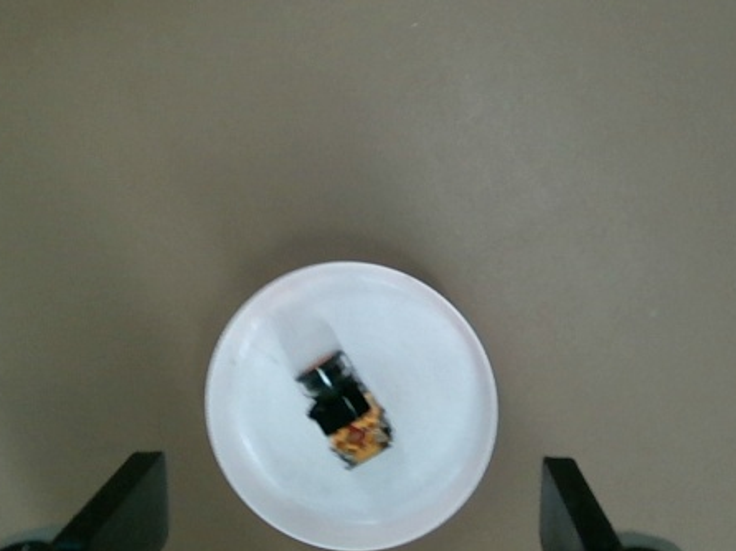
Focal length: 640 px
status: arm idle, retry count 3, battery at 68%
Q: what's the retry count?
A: 3 retries
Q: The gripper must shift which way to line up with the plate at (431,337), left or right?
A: Right.
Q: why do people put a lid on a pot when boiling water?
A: it keeps the heat in so the water boils faster.
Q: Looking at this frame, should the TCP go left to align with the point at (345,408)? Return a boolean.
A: True
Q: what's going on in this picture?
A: a small dark item with an orange patterned end is lying on a round white plate on a plain brownish surface, with two dark gripper fingers at the bottom edge.
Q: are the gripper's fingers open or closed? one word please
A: open
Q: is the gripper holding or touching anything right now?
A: no, it doesn't seem to be holding or touching anything.
